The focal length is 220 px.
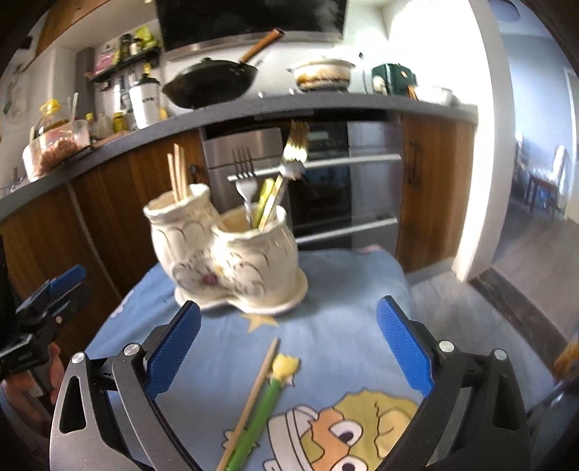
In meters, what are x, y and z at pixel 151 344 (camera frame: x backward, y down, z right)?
(-0.069, 0.041, -0.055)

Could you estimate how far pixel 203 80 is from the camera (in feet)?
1.767

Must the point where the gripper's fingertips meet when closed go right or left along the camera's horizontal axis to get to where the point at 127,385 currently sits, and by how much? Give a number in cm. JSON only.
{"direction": "left", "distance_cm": 5.2}

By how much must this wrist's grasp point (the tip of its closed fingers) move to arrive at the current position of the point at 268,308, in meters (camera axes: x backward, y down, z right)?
(-0.117, 0.043, -0.026)

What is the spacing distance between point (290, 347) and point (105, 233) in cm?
67.9

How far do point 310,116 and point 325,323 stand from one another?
548 millimetres

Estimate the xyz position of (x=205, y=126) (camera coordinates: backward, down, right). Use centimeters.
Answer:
(-50.6, -29.8, -22.2)

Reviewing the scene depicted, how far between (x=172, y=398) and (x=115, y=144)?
0.585 meters

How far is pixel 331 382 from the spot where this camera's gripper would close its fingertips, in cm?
11.5

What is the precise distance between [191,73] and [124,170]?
0.363 metres

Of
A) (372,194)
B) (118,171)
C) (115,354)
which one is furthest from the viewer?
(372,194)

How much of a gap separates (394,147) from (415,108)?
155mm

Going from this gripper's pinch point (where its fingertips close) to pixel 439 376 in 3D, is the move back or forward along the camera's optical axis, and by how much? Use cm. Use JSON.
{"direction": "back", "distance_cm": 8.0}

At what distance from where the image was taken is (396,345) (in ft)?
0.277

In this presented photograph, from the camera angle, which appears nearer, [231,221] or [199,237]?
[199,237]

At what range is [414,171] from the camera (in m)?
0.653

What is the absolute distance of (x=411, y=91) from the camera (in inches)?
30.94

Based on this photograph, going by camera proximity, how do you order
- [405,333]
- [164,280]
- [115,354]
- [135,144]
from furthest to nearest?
[135,144]
[164,280]
[115,354]
[405,333]

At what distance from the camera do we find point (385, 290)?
267mm

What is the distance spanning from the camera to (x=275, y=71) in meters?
0.887

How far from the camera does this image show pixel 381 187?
65.7 cm

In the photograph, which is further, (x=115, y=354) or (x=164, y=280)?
(x=164, y=280)

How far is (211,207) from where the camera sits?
0.248 m

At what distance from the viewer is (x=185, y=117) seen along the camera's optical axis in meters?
0.435

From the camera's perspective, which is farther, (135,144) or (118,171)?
(118,171)

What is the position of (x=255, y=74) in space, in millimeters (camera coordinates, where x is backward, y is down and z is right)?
(-637, -595, -123)

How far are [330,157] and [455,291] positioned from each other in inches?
34.34
